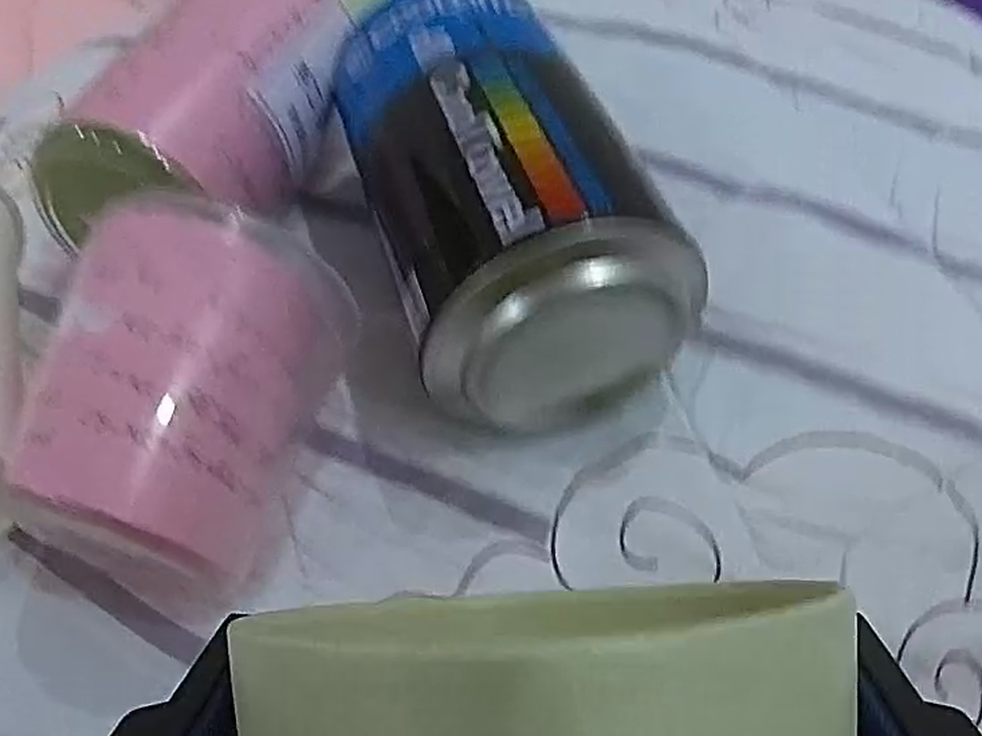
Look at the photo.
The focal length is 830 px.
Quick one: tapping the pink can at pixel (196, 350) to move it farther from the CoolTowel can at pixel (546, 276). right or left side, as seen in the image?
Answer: right
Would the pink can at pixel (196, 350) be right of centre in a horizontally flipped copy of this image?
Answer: yes
